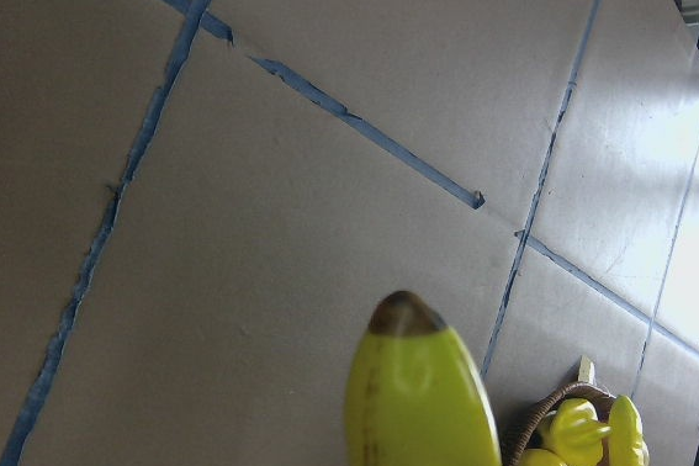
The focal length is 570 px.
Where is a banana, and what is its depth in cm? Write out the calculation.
Position in the image: (625, 441)
Opposite edges: (610, 458), (644, 460)
Apparent size = √((644 - 610)² + (460 - 458)²) = 34 px
Real size ≈ 3.8 cm
Distance = focal length · real size / apparent size = 570 · 3.8 / 34 = 63.7 cm
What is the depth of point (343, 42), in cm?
39.9
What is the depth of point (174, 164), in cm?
32.7
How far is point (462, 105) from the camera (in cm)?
49.4
